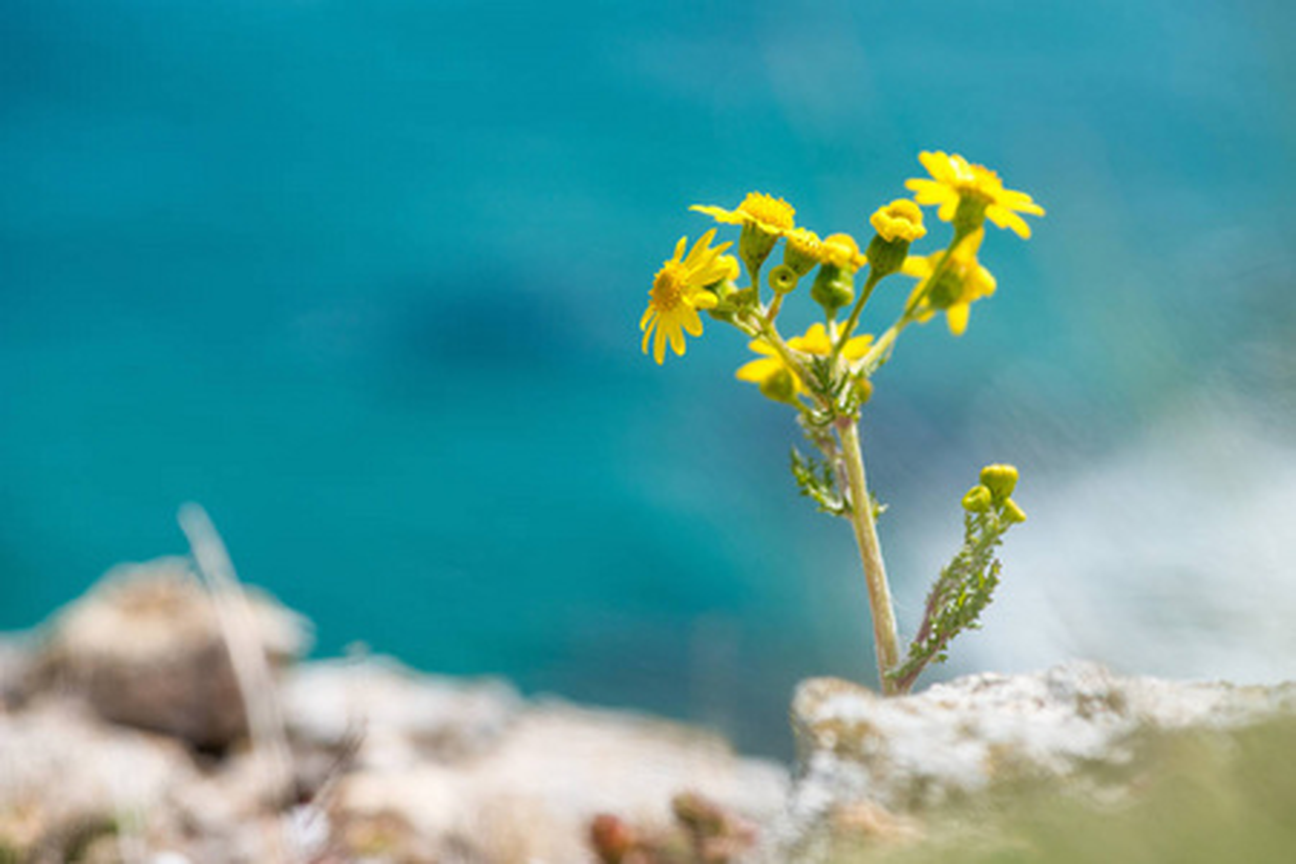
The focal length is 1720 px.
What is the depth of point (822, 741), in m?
0.231
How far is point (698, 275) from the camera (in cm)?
32.0
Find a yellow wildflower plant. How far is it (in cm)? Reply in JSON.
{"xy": [853, 361], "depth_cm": 32.5}
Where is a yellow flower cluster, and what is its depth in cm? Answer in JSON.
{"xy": [836, 266], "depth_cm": 31.2}
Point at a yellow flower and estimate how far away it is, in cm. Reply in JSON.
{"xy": [972, 188], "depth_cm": 30.1}
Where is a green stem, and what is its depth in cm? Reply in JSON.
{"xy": [871, 554], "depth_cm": 31.8}
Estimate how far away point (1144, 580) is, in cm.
19.1
